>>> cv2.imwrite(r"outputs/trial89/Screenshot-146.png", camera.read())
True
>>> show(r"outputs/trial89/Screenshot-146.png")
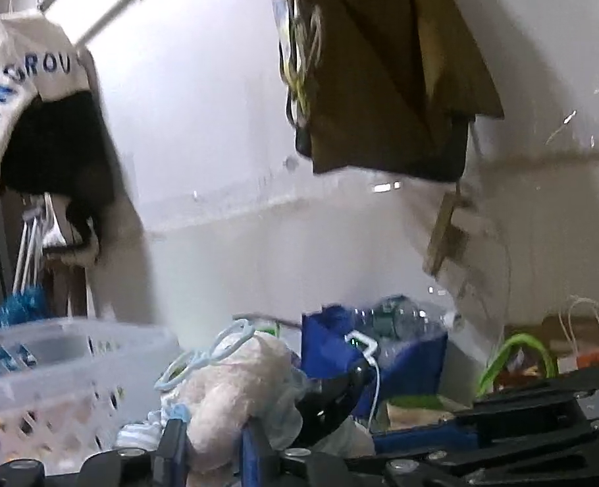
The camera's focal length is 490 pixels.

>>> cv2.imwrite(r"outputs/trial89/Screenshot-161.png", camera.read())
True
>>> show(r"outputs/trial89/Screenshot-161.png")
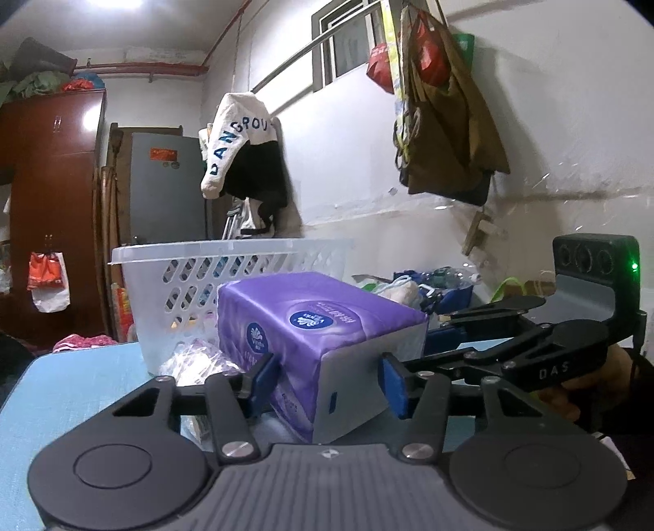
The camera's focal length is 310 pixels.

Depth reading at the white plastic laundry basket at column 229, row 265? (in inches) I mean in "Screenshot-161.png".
10.9 inches.
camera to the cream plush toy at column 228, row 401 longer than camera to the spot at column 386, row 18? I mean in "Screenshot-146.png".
No.
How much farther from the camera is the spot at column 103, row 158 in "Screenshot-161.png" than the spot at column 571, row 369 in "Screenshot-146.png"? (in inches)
57.4 inches.
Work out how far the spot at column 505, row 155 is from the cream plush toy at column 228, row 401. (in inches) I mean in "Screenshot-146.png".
27.4 inches.
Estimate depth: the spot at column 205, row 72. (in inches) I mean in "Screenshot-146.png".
44.5 inches.
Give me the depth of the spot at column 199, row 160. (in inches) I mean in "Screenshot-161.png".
100.9 inches.
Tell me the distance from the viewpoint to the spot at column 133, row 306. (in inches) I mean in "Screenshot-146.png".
56.4 inches.
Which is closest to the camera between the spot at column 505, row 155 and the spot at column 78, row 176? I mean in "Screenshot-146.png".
The spot at column 505, row 155.
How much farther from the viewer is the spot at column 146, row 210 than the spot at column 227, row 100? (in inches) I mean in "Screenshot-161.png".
41.1 inches.
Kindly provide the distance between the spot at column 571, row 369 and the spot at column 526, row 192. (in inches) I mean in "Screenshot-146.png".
10.6 inches.
